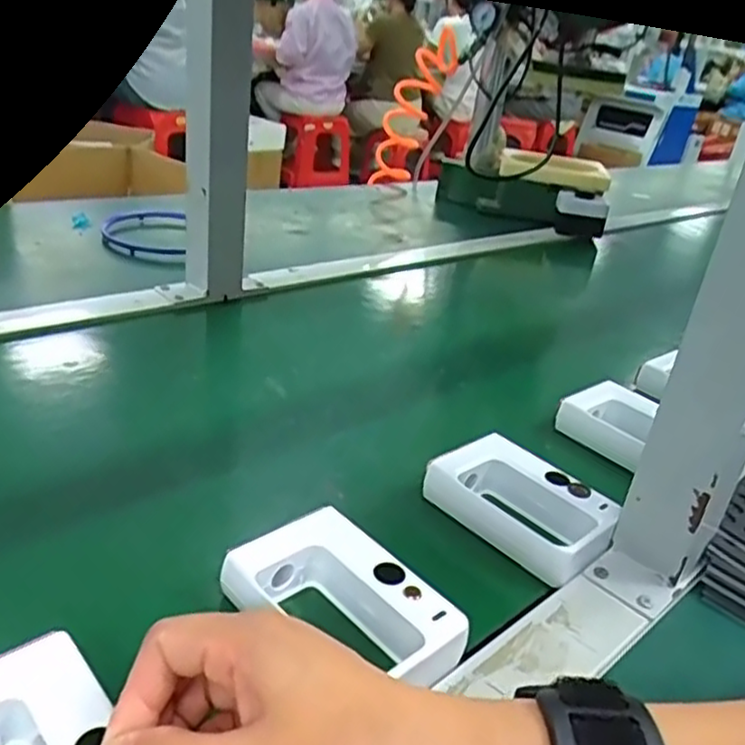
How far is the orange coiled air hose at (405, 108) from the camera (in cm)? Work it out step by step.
Endpoints: (446, 27), (382, 182)
Actual size ≈ 22.6 cm
Apparent size = √((446 − 382)² + (182 − 27)²) = 168 px
Focal length ≈ 690 px
Distance from the camera = focal length × actual size ÷ apparent size = 690 × 22.6 ÷ 168 = 92.8 cm
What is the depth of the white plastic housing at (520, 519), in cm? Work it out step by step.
Endpoints: (444, 454), (598, 557)
Actual size ≈ 10.5 cm
Apparent size = √((598 − 444)² + (557 − 454)²) = 185 px
Distance from the camera = focal length × actual size ÷ apparent size = 690 × 10.5 ÷ 185 = 39.2 cm
